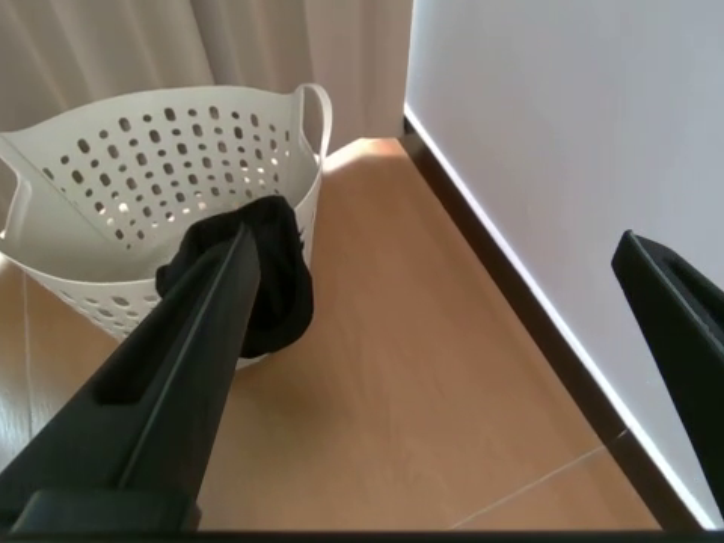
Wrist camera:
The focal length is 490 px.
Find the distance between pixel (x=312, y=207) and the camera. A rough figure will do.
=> The depth is 65 centimetres.
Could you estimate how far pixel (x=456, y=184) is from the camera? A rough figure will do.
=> It's about 101 centimetres away.
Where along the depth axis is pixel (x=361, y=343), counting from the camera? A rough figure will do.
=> The depth is 88 centimetres.
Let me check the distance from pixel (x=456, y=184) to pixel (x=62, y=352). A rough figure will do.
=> Best guess: 79 centimetres.
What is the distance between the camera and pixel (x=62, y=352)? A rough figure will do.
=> Close to 88 centimetres.
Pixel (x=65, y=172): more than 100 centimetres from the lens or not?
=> No
